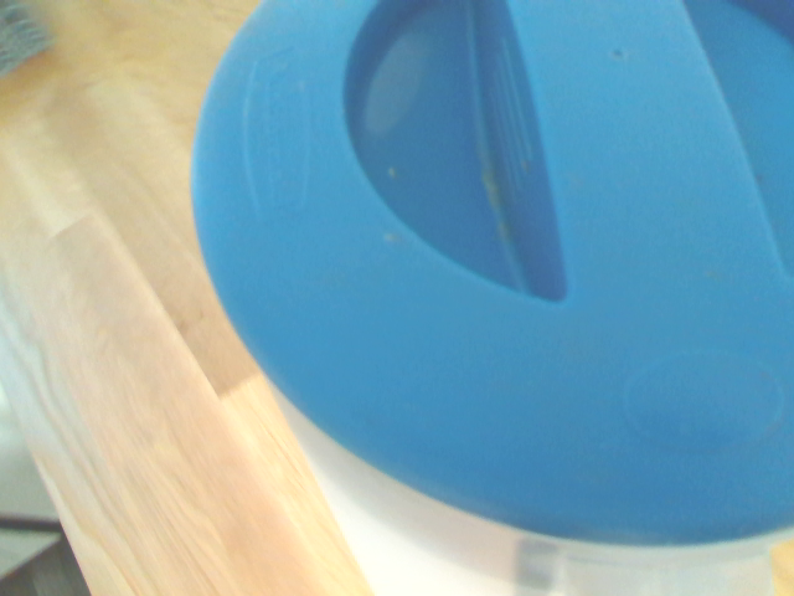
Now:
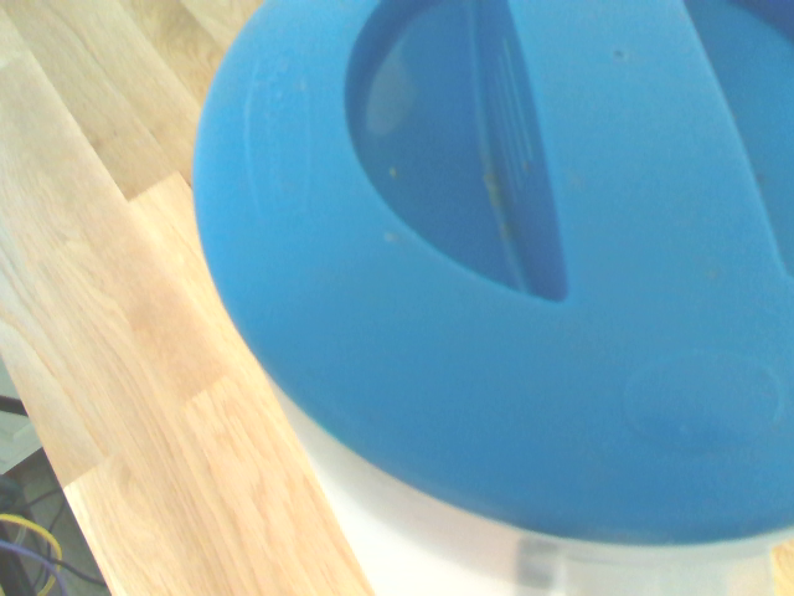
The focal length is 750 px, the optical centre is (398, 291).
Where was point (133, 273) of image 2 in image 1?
[226, 499]
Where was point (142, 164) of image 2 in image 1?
[229, 364]
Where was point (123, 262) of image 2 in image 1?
[214, 484]
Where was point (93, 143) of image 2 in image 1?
[174, 335]
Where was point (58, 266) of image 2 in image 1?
[142, 485]
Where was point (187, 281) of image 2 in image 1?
[288, 512]
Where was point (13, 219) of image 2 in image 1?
[87, 424]
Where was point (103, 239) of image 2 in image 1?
[191, 454]
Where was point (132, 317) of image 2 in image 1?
[228, 555]
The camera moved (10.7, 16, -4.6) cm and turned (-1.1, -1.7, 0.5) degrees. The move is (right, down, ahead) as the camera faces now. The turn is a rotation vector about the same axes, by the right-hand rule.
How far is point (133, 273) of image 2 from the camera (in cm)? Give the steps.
In image 1: (226, 499)
Lens distortion: small
With the camera's turn undone = (226, 499) rotated by (1.1, 1.7, -0.5) degrees = (252, 484)
Disparity in y = 484 - 273 = 211 px
Pixels from centre = 484 - 291 = 193 px
Depth = (focal length * move down - pixels from centre * move ahead) / disparity = (750 * 16 - 193 * (-4.6)) / 211 = (12000 - (-887.8)) / 211 = 12887.8 / 211 = 61.1 cm
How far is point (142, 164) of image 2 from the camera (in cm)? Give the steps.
In image 1: (229, 364)
Lens distortion: small
With the camera's turn undone = (229, 364) rotated by (1.1, 1.7, -0.5) degrees = (253, 350)
Disparity in y = 350 - 164 = 186 px
Pixels from centre = 350 - 291 = 59 px
Depth = (focal length * move down - pixels from centre * move ahead) / disparity = (750 * 16 - 59 * (-4.6)) / 186 = (12000 - (-271.4)) / 186 = 12271.4 / 186 = 66.0 cm
